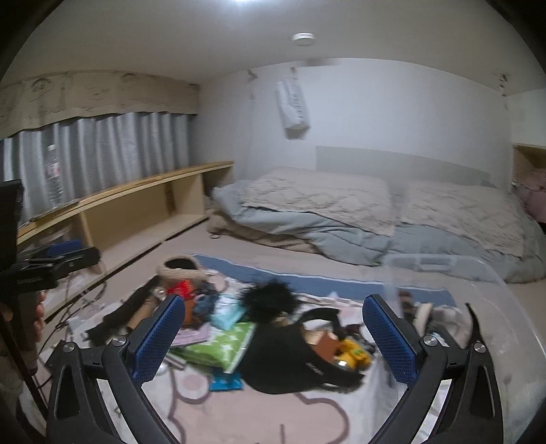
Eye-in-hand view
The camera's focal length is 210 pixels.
front-most of pixel [382, 228], pixel [229, 119] ... Pixel [382, 228].
pixel [359, 166] distance from viewpoint ... 107.2 centimeters.
depth of pixel [195, 158] ... 143.8 centimeters.
pixel [358, 386]/pixel [255, 67] farther from lens ... Pixel [255, 67].
pixel [312, 157] camera depth ... 115.8 centimeters.
